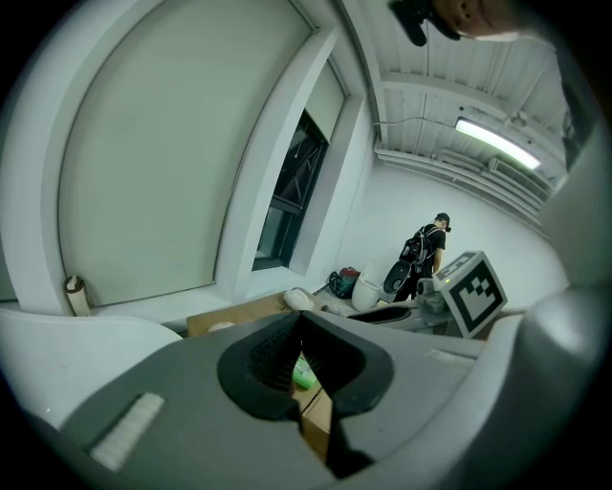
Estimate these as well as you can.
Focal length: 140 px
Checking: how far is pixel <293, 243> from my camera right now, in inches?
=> 61.1 in
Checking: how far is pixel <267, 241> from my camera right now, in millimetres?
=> 1480 mm
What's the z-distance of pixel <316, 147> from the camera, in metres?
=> 1.360 m
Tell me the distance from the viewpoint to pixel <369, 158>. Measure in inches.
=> 77.9 in
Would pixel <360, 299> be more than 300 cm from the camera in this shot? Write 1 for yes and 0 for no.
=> 0
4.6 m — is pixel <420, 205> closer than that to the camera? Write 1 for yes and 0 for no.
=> 1
